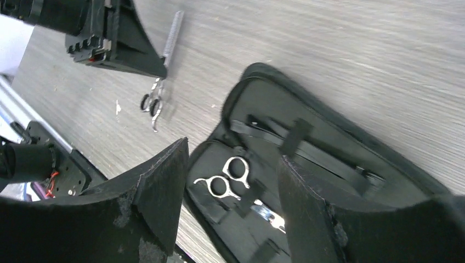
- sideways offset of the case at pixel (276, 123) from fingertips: Right: 4.5 cm
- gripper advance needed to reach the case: 7.4 cm
